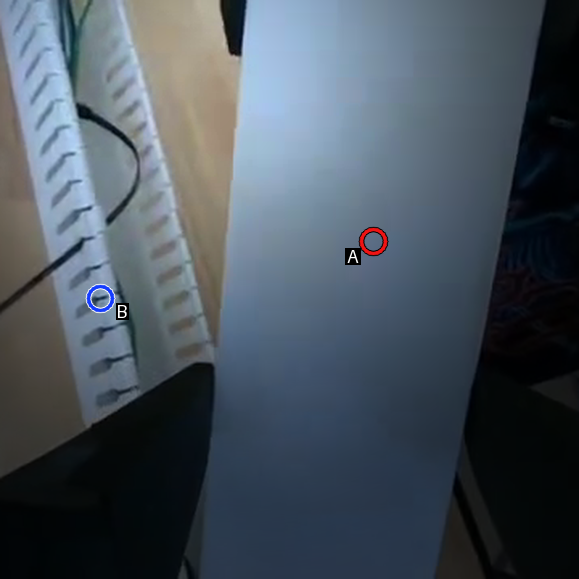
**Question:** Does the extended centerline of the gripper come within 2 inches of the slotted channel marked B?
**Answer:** no

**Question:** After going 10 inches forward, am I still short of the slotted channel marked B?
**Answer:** no

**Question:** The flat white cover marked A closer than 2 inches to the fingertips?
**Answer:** yes

